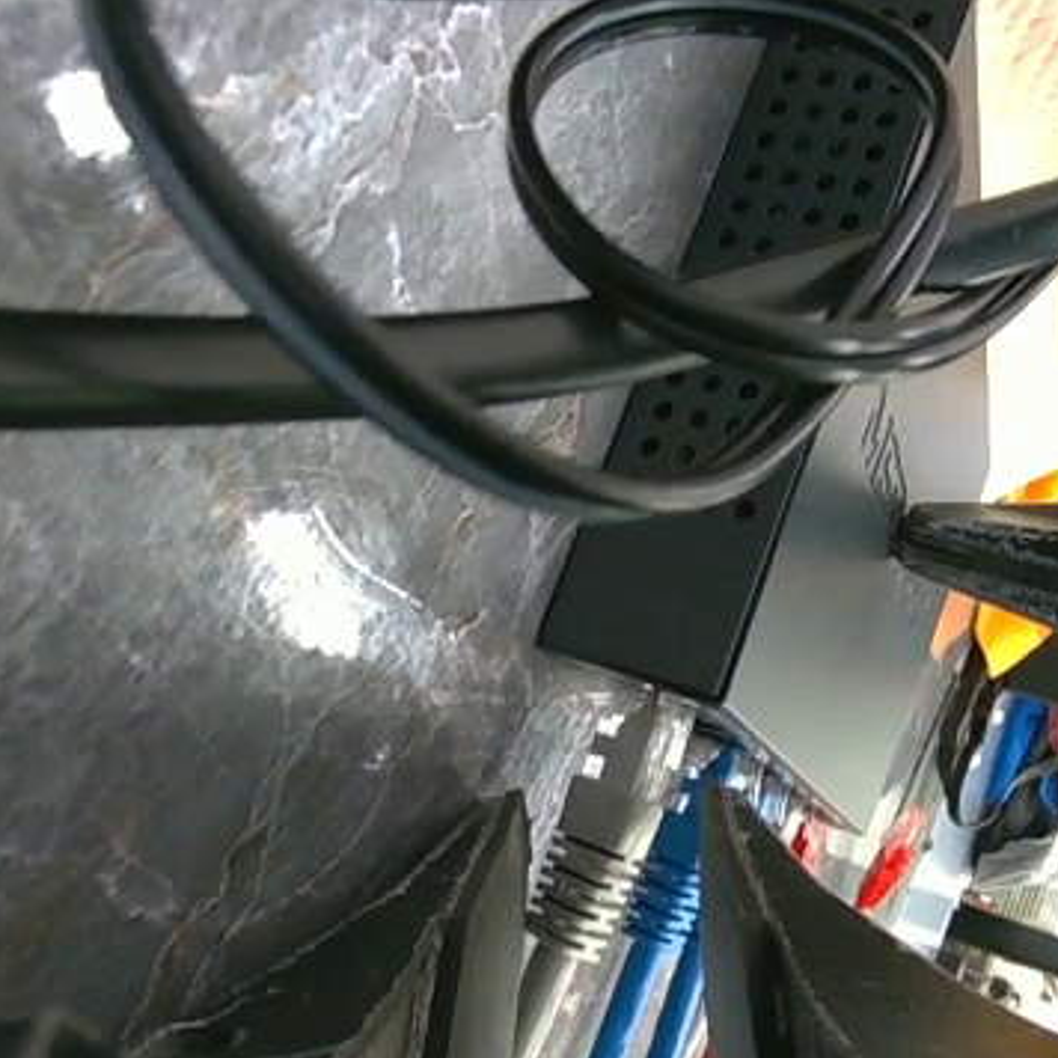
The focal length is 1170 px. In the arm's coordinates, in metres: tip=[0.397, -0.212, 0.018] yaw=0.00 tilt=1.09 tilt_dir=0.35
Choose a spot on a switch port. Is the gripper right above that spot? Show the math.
Switch port: at (667, 676)
Spot straight below the gripper: (604, 810)
Offset right in the picture: about 0.006 m
Offset up in the picture: about 0.019 m
Picture right, in the arm's axes = (cos(yaw), sin(yaw)) = (cos(0.00), sin(0.00)) = (1.000, 0.000)
Picture up, in the arm's axes = (-sin(yaw), cos(yaw)) = (0.000, 1.000)
Move = offset right * picture right + offset up * picture up = 0.006 * (1.000, 0.000) + 0.019 * (0.000, 1.000) = (0.006, 0.019) m
New position = tip + move = (0.397, -0.212) + (0.006, 0.019) = (0.403, -0.193) m
Distance to move = sqrt(0.006^2 + 0.019^2) = 0.01992 m
Lined up (within 0.02 m)? 0.01992 < 0.02, so yes
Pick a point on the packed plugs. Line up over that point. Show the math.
Packed plugs: at (592, 854)
Spot straight below the gripper: (604, 810)
Offset right in the picture: about -0.006 m
Offset up in the picture: about -0.001 m
Picture right, in the arm's axes = (cos(yaw), sin(yaw)) = (cos(0.00), sin(0.00)) = (1.000, 0.000)
Picture up, in the arm's axes = (-sin(yaw), cos(yaw)) = (0.000, 1.000)
Move = offset right * picture right + offset up * picture up = -0.006 * (1.000, 0.000) + (-0.001) * (0.000, 1.000) = (-0.006, -0.001) m
New position = tip + move = (0.397, -0.212) + (-0.006, -0.001) = (0.391, -0.213) m
Distance to move = sqrt((-0.006)^2 + (-0.001)^2) = 0.006 m
Already lined up (within 0.02 m)? 0.006 < 0.02, so yes
